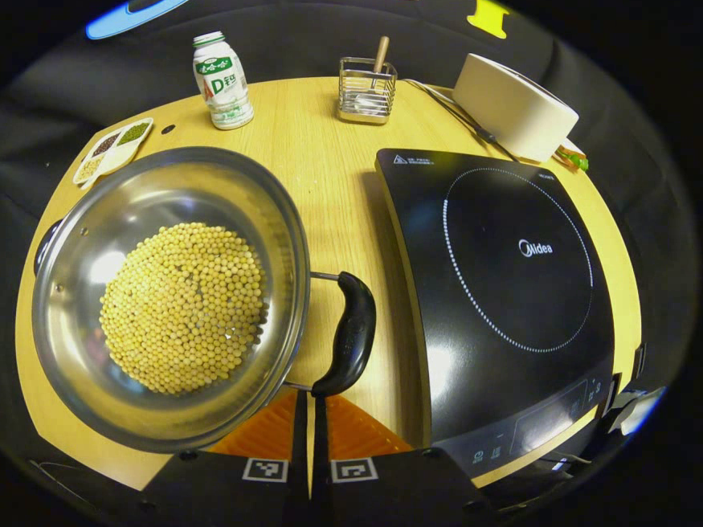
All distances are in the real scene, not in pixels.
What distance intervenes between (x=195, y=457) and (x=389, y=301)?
0.603 ft

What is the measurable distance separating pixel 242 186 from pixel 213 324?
0.129 metres

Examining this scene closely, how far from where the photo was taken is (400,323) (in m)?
0.203

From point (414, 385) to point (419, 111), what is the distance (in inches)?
17.43

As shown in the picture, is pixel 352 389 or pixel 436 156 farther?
pixel 436 156

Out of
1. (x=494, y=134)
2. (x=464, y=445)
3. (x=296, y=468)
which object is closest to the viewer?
(x=296, y=468)

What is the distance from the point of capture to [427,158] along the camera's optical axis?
0.218 m

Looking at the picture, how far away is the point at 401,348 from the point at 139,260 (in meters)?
0.256

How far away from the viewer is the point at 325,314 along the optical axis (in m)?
0.201

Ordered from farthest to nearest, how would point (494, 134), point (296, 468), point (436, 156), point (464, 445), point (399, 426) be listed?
point (494, 134), point (436, 156), point (399, 426), point (464, 445), point (296, 468)

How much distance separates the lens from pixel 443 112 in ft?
1.200

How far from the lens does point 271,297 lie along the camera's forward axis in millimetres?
188

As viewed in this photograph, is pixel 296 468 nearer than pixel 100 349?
Yes

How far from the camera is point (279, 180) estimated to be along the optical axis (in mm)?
263

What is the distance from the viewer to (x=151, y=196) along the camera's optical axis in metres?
0.185

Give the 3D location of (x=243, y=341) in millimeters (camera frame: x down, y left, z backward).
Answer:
(67, 81, -175)

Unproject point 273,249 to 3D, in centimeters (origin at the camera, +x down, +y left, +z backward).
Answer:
(-1.3, 5.9, -18.8)

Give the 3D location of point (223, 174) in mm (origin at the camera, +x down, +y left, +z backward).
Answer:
(-86, 102, -182)

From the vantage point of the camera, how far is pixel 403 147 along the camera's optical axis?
0.984ft

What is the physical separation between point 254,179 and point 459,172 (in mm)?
181

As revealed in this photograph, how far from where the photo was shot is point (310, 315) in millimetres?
199

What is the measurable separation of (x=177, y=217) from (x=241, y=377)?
177 millimetres
